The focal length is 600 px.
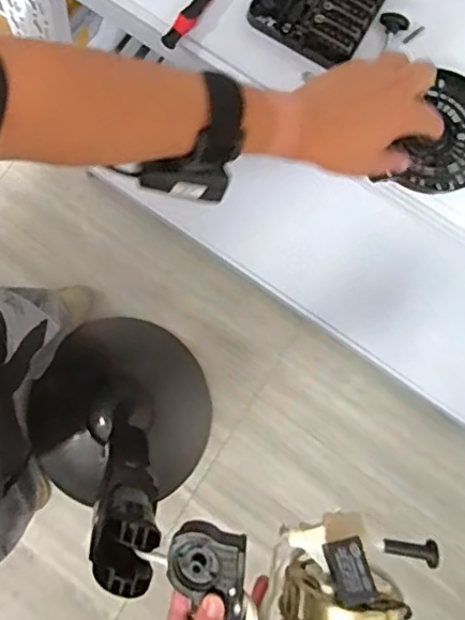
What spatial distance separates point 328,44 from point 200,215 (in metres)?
0.944

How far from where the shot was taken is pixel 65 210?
1.425 m

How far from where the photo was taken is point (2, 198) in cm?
136.2

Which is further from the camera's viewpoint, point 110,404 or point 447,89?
point 110,404

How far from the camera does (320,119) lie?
42.8cm

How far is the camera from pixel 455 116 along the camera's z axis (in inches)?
22.08

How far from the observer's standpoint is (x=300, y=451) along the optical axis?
149.0cm

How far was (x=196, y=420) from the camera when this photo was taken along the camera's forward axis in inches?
53.28

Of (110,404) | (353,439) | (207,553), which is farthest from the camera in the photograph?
(353,439)

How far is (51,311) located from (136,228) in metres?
0.590

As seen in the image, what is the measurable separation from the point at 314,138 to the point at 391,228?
0.936 m

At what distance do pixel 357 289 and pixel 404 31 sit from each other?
85.2cm

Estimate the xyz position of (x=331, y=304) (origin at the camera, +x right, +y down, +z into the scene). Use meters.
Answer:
(0.215, -0.027, 1.433)

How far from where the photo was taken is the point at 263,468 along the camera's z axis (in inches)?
55.92

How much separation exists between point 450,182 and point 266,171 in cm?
87.1

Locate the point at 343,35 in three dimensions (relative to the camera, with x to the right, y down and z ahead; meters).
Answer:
(0.105, -0.263, 0.553)

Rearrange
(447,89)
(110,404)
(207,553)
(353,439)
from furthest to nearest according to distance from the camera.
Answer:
(353,439) → (110,404) → (447,89) → (207,553)

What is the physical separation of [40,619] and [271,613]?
1.052 meters

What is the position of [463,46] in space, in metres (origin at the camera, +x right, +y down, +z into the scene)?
(0.230, -0.269, 0.604)

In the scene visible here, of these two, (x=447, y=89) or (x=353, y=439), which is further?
(x=353, y=439)

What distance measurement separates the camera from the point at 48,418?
1.328 metres

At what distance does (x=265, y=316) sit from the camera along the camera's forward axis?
1.526 metres
